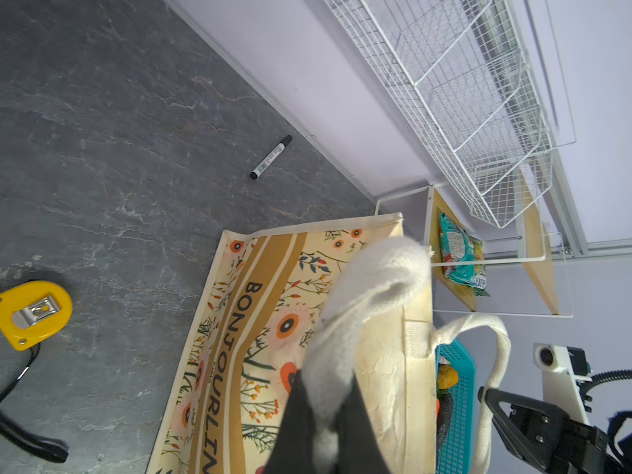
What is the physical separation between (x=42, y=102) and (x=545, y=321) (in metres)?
1.129

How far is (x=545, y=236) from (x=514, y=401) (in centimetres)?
52.6

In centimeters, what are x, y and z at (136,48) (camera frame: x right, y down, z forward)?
(-26.7, -26.3, 39.6)

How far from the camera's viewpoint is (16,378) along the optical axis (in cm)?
27.5

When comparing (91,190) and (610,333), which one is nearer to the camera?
(91,190)

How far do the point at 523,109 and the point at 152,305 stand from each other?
2.093ft

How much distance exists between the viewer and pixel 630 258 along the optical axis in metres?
0.672

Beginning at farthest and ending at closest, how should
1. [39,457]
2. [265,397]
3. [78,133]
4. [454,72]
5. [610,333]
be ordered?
[610,333] > [454,72] > [78,133] > [39,457] > [265,397]

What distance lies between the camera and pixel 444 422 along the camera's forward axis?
74.5 centimetres

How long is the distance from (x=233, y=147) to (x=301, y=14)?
0.232 m

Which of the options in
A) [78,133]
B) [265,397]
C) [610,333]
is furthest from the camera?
[610,333]

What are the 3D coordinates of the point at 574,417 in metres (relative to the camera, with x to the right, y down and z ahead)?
(0.308, 0.201, 0.315)

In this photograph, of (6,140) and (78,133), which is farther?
(78,133)

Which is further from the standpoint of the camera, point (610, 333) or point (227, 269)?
point (610, 333)

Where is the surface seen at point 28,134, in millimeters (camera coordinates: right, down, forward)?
(-330, -111, 308)

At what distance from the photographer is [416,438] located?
11.21 inches

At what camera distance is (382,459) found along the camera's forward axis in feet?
0.191

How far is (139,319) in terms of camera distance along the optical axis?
1.161 ft

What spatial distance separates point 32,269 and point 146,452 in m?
0.245

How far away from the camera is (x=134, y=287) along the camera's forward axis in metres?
0.355

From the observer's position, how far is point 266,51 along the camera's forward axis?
496mm

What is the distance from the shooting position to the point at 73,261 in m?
0.319

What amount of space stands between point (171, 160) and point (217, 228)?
0.119 m
